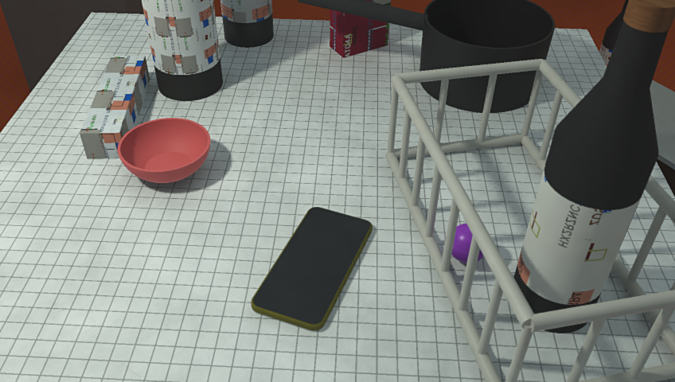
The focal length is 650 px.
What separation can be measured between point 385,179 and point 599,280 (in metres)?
0.275

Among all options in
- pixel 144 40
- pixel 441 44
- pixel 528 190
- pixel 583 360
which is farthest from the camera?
pixel 144 40

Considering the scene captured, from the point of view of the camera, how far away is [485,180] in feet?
2.471

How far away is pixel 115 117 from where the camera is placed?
773mm

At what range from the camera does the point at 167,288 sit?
0.623 metres

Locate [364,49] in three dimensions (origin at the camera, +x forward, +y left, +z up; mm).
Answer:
(976, -41, 211)

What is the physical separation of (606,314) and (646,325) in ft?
0.548

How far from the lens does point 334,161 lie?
77.5cm

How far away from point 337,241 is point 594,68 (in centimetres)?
52.4

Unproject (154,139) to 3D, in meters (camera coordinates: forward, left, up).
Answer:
(0.777, 0.217, 0.061)

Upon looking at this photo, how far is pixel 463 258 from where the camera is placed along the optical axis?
2.080 ft

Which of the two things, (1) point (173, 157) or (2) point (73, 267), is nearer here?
(2) point (73, 267)

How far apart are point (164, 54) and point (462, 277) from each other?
46.9 cm

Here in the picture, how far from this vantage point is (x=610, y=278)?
640 millimetres

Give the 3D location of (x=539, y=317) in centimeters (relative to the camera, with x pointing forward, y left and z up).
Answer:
(45.6, -14.1, -8.9)

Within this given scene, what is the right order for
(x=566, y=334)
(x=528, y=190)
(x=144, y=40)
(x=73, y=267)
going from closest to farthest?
(x=566, y=334) < (x=73, y=267) < (x=528, y=190) < (x=144, y=40)

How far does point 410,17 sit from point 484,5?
0.462 feet

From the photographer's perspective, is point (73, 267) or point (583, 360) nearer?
point (583, 360)

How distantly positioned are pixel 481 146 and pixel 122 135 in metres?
0.426

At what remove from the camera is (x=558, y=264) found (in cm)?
53.9

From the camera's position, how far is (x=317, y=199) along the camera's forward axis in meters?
0.724

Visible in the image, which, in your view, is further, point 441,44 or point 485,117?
point 441,44

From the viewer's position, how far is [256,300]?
0.603 metres
